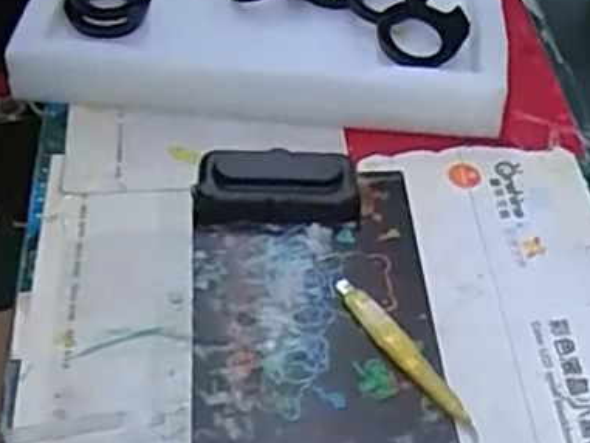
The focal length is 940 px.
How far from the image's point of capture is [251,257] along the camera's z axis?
605mm

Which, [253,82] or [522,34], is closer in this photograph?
[253,82]

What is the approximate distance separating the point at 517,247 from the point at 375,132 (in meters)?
0.135

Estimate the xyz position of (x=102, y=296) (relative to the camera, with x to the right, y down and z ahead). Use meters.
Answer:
(-0.116, 0.045, 0.576)

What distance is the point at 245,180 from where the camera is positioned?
617 millimetres

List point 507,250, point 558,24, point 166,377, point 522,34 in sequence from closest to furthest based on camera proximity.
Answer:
1. point 166,377
2. point 507,250
3. point 522,34
4. point 558,24

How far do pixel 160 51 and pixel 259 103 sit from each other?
0.337 ft

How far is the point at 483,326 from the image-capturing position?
1.883ft

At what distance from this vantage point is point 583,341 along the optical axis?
56.6 centimetres

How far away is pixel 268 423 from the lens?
526 mm

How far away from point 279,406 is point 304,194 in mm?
149

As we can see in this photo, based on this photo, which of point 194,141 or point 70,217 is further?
point 194,141

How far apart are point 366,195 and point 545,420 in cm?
19.0

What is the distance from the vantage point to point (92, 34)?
711 mm

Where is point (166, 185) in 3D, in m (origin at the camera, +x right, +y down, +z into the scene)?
(-0.087, -0.025, 0.641)

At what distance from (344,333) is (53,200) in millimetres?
217

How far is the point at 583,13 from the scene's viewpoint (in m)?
0.854

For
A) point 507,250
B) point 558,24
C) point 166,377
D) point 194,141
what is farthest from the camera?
point 558,24

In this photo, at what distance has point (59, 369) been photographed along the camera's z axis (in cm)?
54.5

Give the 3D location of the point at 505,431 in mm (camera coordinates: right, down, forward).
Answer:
(117, 116, 524)

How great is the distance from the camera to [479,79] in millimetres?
655

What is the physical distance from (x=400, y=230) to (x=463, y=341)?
0.091m
